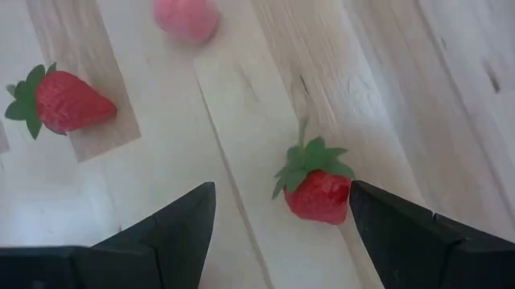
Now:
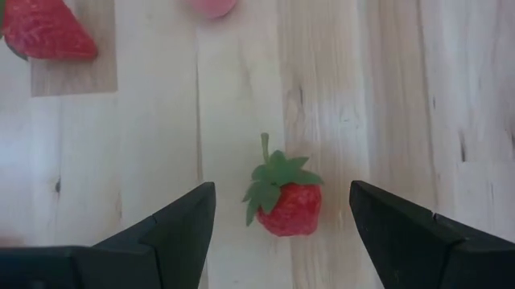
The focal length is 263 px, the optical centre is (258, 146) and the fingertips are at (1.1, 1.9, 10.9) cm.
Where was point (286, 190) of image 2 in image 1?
[313, 176]
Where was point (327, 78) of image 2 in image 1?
[324, 58]
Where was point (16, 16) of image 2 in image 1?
[46, 103]
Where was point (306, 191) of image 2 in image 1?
[332, 180]
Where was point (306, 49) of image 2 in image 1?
[295, 38]
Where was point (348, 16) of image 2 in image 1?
out of view
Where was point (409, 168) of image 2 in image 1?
[437, 117]
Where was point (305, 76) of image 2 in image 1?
[302, 64]
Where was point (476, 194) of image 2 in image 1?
out of view
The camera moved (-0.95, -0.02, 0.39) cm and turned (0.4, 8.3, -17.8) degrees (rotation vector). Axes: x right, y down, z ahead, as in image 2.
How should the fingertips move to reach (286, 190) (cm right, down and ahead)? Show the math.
Same point in image 1: (313, 176)
Lens distortion: small
Without the rotation = (313, 176) rotated by (-0.4, -8.3, 17.8) degrees = (263, 187)
Disparity in x = 263 − 286 = -23 px
Pixels from centre = 263 − 258 = 5 px
Depth = (focal length × move right − pixels from centre × move ahead) ÷ disparity = (263 × (-0.95) − 5 × 0.39) ÷ (-23) = (-249.85 − 1.95) ÷ (-23) = -251.8 ÷ (-23) = 10.9 cm
Right of the camera = (x − centre x) × depth ÷ focal length = (286 − 258) × 10.9 ÷ 263 = 1.2 cm
Down from the camera = (y − centre y) × depth ÷ focal length = (190 − 146) × 10.9 ÷ 263 = 1.8 cm
Offset = (right, down, depth) − fingertips = (1.2, 1.8, 10.9) − (1.1, 1.9, 10.9) = (0.1, -0.1, 0.0) cm
Is that point where the fingertips would close? yes
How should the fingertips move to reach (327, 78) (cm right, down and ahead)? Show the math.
Same point in image 1: (324, 58)
Lens distortion: small
Without the rotation = (324, 58) rotated by (-0.4, -8.3, 17.8) degrees = (308, 81)
Disparity in x = 308 − 327 = -19 px
Pixels from centre = 308 − 258 = 50 px
Depth = (focal length × move right − pixels from centre × move ahead) ÷ disparity = (263 × (-0.95) − 50 × 0.39) ÷ (-19) = (-249.85 − 19.5) ÷ (-19) = -269.35 ÷ (-19) = 14.2 cm
Right of the camera = (x − centre x) × depth ÷ focal length = (327 − 258) × 14.2 ÷ 263 = 3.7 cm
Down from the camera = (y − centre y) × depth ÷ focal length = (78 − 146) × 14.2 ÷ 263 = -3.7 cm
Offset = (right, down, depth) − fingertips = (3.7, -3.7, 14.2) − (1.1, 1.9, 10.9) = (2.6, -5.6, 3.3) cm
Is that point where the fingertips would close? no
